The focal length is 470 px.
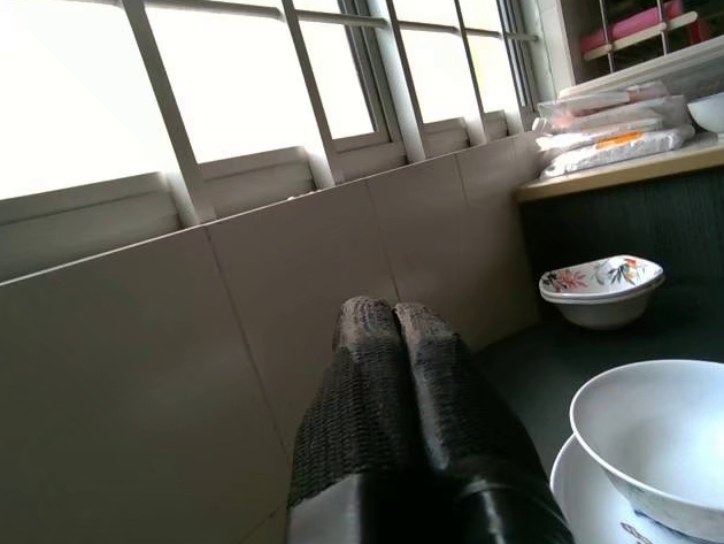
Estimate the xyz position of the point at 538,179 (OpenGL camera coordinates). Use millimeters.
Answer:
(294, 154, -780)

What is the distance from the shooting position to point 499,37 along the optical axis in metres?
0.90

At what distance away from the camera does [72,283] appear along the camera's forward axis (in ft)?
0.93

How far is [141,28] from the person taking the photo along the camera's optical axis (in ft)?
1.25

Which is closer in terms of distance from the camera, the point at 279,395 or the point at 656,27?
the point at 279,395

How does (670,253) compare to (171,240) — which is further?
(670,253)

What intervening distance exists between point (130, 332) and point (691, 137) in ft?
2.54

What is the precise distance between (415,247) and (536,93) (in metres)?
0.72

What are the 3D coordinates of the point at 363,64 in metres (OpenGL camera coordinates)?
(0.002, 0.293, -0.661)

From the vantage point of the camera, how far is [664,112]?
67.2cm

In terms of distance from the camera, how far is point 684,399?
31.6 centimetres

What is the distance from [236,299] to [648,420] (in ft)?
1.01

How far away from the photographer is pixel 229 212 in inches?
18.11

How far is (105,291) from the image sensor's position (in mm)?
297

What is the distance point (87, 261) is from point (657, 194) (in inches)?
26.36

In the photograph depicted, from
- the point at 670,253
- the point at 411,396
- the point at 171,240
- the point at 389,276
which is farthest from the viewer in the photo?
the point at 670,253

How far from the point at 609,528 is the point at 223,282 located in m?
0.30

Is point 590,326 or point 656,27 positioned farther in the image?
point 656,27

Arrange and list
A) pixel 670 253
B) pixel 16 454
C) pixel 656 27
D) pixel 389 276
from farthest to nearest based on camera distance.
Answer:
pixel 656 27
pixel 670 253
pixel 389 276
pixel 16 454

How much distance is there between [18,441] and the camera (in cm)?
26.0

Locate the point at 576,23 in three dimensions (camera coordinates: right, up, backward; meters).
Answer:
(0.481, 0.558, -1.042)

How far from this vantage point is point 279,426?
388 mm

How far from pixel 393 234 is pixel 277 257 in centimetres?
16.3
